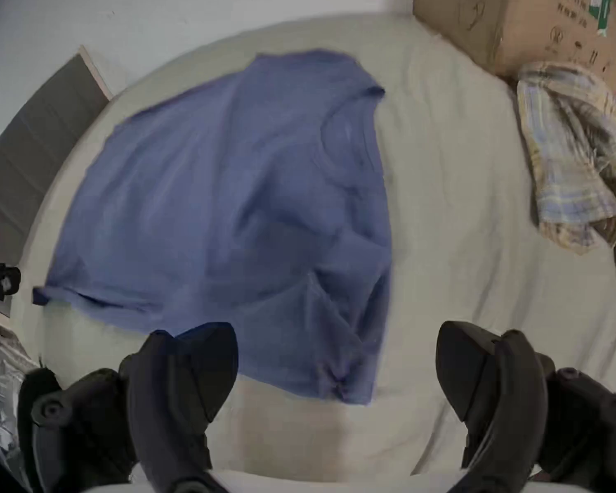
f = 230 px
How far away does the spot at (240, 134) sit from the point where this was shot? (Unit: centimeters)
About 28.8 centimeters
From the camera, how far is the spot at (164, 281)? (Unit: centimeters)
About 22.5 centimeters
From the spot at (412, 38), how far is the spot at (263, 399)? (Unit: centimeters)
About 71.2 centimeters
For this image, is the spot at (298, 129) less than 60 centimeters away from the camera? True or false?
True
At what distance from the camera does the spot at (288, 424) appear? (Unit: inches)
About 5.9 inches
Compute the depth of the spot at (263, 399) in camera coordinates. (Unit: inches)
About 6.3 inches
